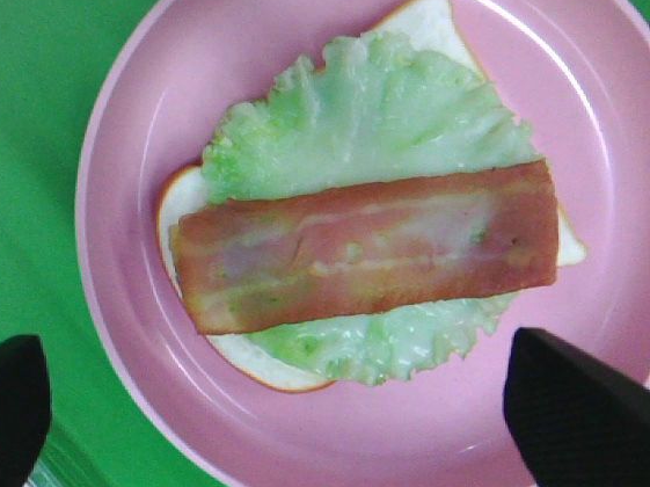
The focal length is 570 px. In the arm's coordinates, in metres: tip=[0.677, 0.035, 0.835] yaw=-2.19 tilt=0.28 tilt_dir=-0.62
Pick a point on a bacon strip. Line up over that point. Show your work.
Bacon strip: pixel (372, 247)
Where the gripper would land: (272, 303)
Gap right in the image ≈ 0.031 m
Gap up in the image ≈ 0.018 m
Image right, in the arm's axes = (cos(yaw), sin(yaw)) = (cos(-2.19), sin(-2.19)) = (-0.580, -0.814)
Image up, in the arm's axes = (-sin(yaw), cos(yaw)) = (0.814, -0.580)
Move = gap right × image right + gap up × image up = 0.031 × (-0.580, -0.814) + 0.018 × (0.814, -0.580) = (-0.003, -0.036) m
Target = tip + move = (0.677, 0.035) + (-0.003, -0.036) = (0.674, -0.001) m
Length of the move = √((-0.003)² + (-0.036)²) = 0.036 m
Lined up before moving (within 0.02 m)? 0.036 ≥ 0.02, so no
